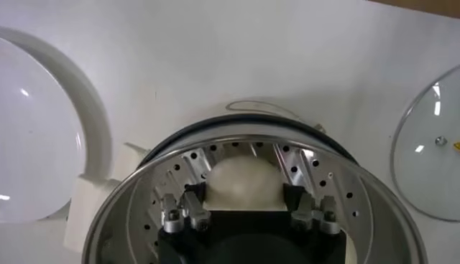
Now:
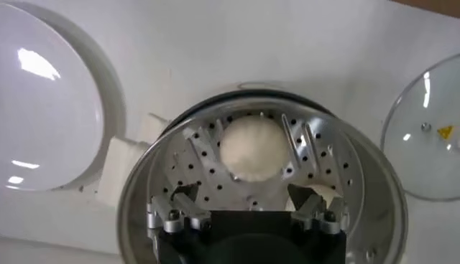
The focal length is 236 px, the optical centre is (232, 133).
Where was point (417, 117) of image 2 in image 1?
[429, 128]
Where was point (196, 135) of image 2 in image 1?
[177, 167]
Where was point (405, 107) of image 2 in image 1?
[414, 120]
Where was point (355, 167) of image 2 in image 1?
[361, 198]
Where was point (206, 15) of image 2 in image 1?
[190, 31]
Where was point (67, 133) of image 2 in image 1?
[49, 161]
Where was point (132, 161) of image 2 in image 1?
[98, 202]
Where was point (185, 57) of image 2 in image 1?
[170, 76]
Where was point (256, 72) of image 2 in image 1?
[248, 88]
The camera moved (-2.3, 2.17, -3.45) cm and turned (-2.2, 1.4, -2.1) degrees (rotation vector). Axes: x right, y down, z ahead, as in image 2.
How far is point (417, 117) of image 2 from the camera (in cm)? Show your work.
Same point in image 1: (429, 128)
Lens distortion: small
Corrected for the turn = (429, 128) rotated by (2.2, -1.4, 2.1) degrees = (420, 126)
Shift in y = 126 - 117 = 9 px, too small to triangulate
Depth ~ 41.8 cm
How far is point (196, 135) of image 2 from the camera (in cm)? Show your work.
Same point in image 1: (177, 167)
Lens distortion: small
Corrected for the turn = (177, 167) rotated by (2.2, -1.4, 2.1) degrees = (170, 156)
Shift in x = 170 - 196 = -26 px
Pixels from centre = 170 - 232 = -62 px
Depth = (focal length * move right - pixels from centre * move ahead) / shift = (236 * (-2.3) - (-62) * (-3.45)) / (-26) = (-542.8 - 213.9) / (-26) = -756.7 / (-26) = 29.1 cm
